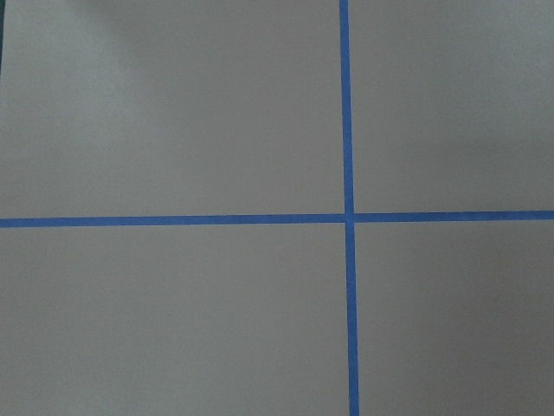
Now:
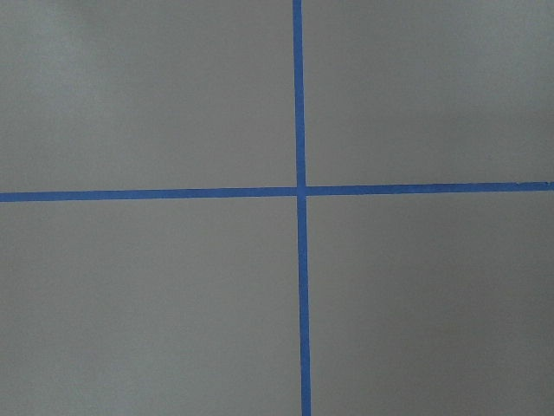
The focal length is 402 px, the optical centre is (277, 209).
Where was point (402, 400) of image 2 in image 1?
[458, 400]
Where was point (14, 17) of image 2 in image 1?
out of view
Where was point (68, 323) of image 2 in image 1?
[97, 326]
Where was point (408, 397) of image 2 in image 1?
[464, 397]
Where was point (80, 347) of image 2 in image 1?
[111, 351]
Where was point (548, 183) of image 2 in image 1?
out of view
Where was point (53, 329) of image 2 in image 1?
[81, 332]
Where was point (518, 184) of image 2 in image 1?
out of view
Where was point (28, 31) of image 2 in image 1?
[46, 12]
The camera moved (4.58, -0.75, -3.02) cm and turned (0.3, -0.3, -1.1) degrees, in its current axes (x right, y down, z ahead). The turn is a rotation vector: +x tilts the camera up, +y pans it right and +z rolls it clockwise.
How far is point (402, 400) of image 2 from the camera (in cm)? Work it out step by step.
In image 1: (458, 400)
Lens distortion: small
With the camera's turn undone = (458, 400) rotated by (-0.3, 0.3, 1.1) degrees = (457, 407)
Shift in x = 457 - 402 = 55 px
Pixels from centre = 457 - 277 = 180 px
Depth = (focal length × move right - pixels from centre × move ahead) / shift = (402 × 4.58 - 180 × (-3.02)) / 55 = (1841.16 - (-543.6)) / 55 = 2384.76 / 55 = 43.4 cm
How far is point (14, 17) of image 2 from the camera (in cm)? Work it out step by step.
In image 1: out of view, so can't triangulate
Depth by eye ≈ 45.5 cm
